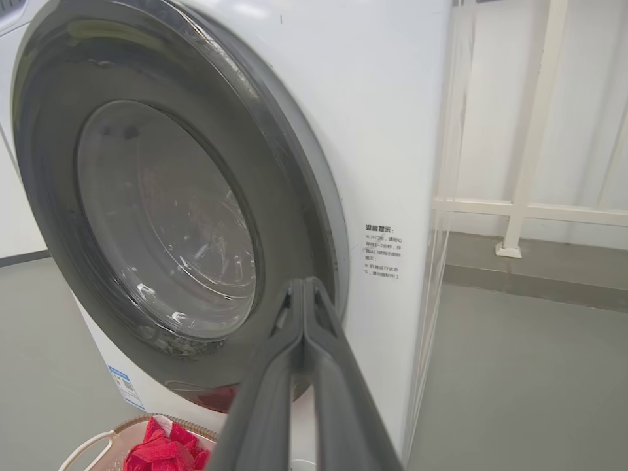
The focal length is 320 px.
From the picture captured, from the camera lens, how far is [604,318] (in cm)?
84.4

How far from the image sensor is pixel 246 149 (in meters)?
0.217

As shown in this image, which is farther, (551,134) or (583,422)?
(551,134)

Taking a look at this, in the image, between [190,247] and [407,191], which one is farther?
[190,247]

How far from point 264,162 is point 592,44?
3.159 ft

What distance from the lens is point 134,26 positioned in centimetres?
21.4

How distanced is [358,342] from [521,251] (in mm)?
936

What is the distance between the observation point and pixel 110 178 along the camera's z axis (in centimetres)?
39.2

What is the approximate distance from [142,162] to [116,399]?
0.580m

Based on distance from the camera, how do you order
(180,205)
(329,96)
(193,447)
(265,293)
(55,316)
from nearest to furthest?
(329,96) < (265,293) < (180,205) < (193,447) < (55,316)

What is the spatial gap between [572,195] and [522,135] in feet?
0.737

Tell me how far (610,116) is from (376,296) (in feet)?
3.037

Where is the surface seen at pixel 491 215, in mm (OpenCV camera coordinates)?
(520, -59, 974)

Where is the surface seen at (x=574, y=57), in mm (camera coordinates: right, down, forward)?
(624, -428, 782)

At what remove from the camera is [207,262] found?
1.282ft

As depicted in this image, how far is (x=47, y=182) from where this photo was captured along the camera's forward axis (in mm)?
377

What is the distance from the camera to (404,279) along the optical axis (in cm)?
25.4

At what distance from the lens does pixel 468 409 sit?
62.0 cm

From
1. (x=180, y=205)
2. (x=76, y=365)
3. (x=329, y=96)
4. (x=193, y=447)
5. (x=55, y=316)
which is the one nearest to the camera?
(x=329, y=96)

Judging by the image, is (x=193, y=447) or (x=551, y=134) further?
(x=551, y=134)

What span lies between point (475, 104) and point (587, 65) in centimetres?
24.8

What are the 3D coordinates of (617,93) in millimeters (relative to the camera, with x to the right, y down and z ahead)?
(724, -338, 779)

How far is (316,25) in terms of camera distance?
0.205 metres
